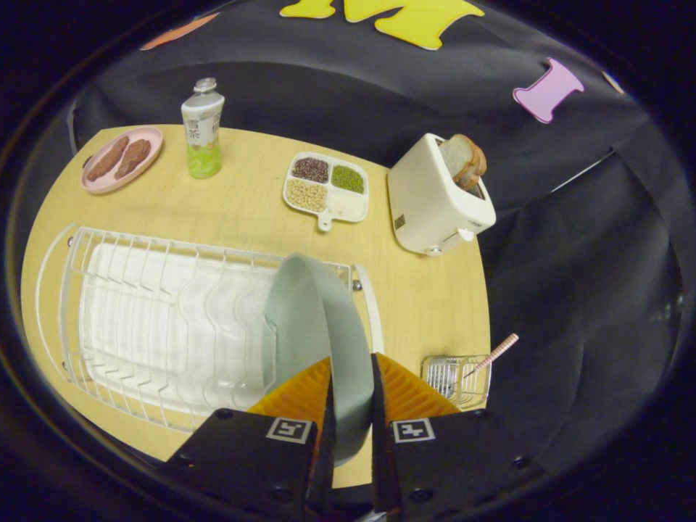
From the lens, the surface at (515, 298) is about 27.1 inches away.
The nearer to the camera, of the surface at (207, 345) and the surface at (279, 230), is the surface at (207, 345).
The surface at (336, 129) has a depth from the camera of 19.8 inches.
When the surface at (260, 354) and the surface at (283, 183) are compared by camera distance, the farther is the surface at (283, 183).
